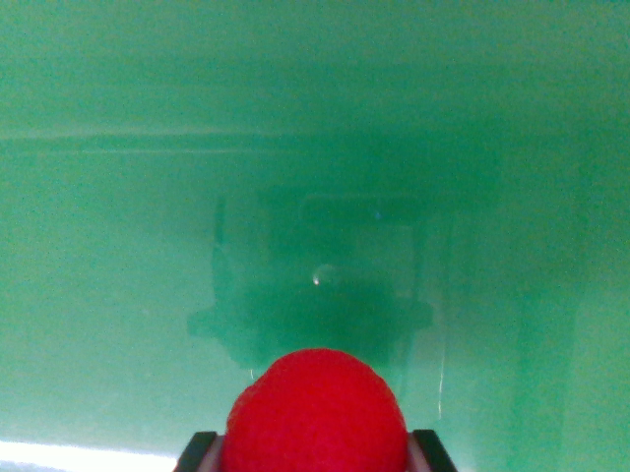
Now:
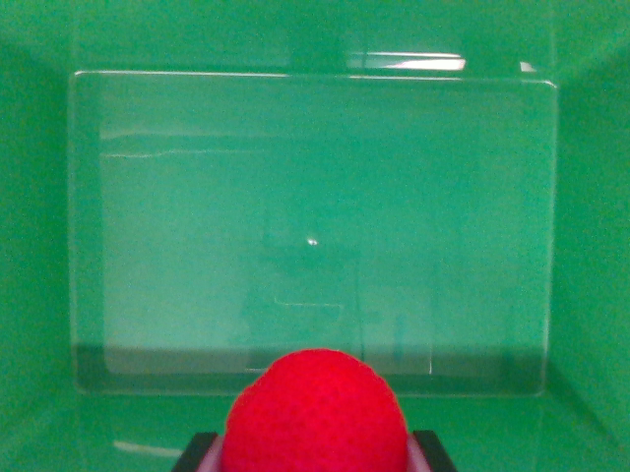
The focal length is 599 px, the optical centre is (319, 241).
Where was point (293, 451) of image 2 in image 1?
moved
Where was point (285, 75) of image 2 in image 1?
out of view
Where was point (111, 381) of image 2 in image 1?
out of view
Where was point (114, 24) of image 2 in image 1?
out of view
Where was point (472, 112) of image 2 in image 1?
out of view
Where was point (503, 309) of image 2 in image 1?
out of view
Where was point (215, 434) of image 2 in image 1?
on the gripper
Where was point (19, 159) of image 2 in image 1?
out of view
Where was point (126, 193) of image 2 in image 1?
out of view
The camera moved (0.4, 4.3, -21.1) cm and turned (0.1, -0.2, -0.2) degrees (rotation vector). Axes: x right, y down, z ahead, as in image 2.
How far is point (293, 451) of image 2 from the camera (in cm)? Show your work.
In image 1: it moved, so can't triangulate
Depth ≈ 12.7 cm
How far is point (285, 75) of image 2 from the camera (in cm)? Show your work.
In image 1: out of view, so can't triangulate
Depth ≈ 27.9 cm
